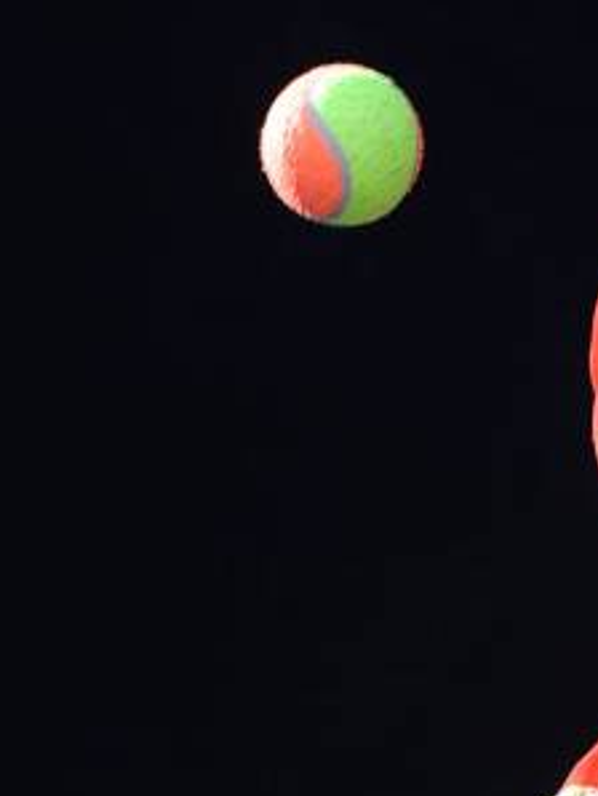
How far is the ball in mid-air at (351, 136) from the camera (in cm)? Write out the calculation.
Opposite edges: (258, 145), (424, 145)
Real size: about 6.1 cm
Size in pixels = 424 - 258 = 166 px
Focal length: about 7890 px
Distance from the camera = focal length * real size / size in pixels = 7890 * 6.1 / 166 = 289.9 cm
